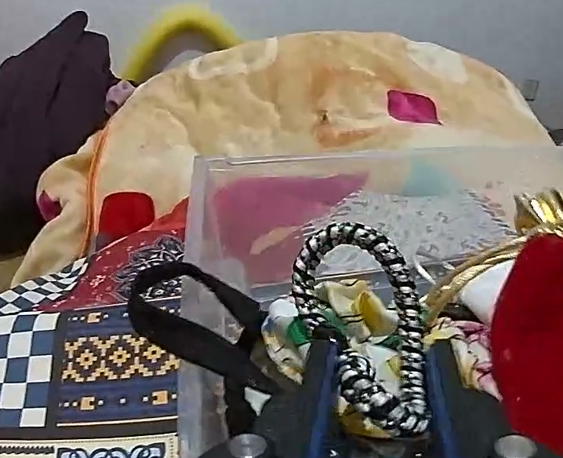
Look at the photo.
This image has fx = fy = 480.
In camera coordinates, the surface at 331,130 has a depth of 66.4 cm.
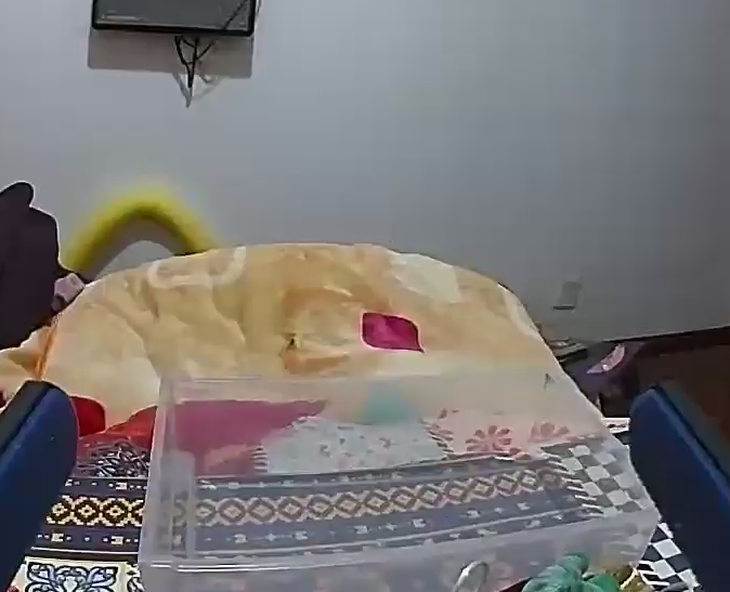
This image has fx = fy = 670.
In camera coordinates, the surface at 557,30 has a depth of 176.5 cm.
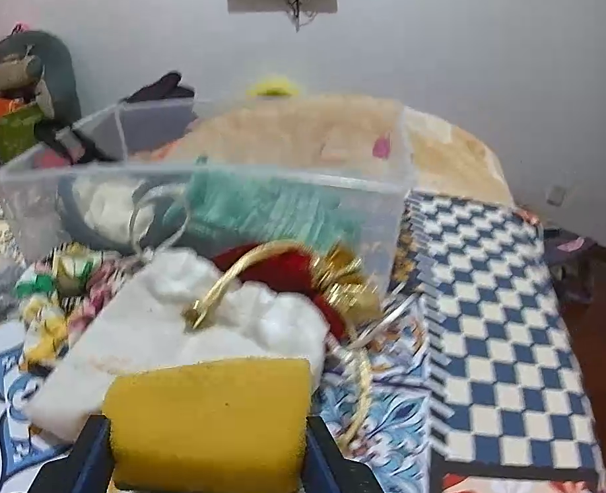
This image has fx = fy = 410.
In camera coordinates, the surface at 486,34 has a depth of 134.3 cm.
